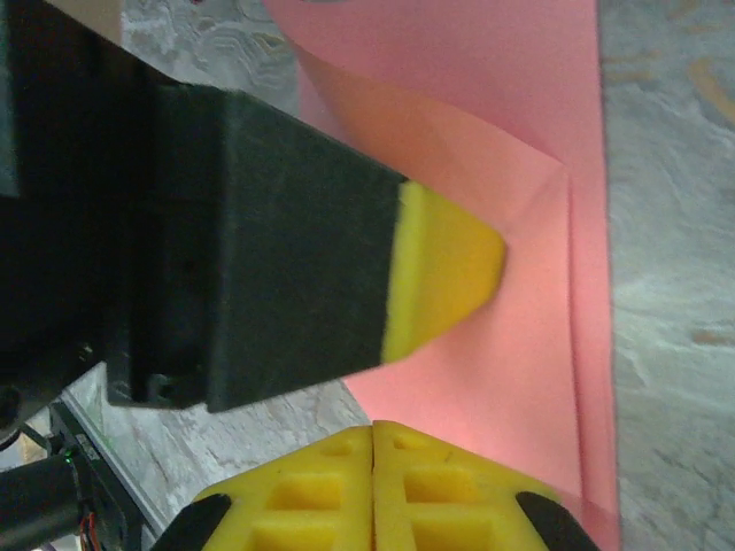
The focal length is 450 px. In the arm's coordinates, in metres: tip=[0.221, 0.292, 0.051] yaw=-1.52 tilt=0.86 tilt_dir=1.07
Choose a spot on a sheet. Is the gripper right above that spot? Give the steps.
Sheet: at (517, 346)
Going straight down, the gripper lands at: (468, 404)
Error right in the image ≈ 0.015 m
Error up in the image ≈ 0.016 m
Image right, in the arm's axes = (cos(yaw), sin(yaw)) = (cos(-1.52), sin(-1.52)) = (0.051, -0.999)
Image up, in the arm's axes = (-sin(yaw), cos(yaw)) = (0.999, 0.051)
Move = error right × image right + error up × image up = 0.015 × (0.051, -0.999) + 0.016 × (0.999, 0.051) = (0.017, -0.014) m
New position = tip + move = (0.221, 0.292) + (0.017, -0.014) = (0.238, 0.278) m
Length of the move = √(0.017² + (-0.014)²) = 0.022 m
Lined up (within 0.02 m)? 0.022 ≥ 0.02, so no
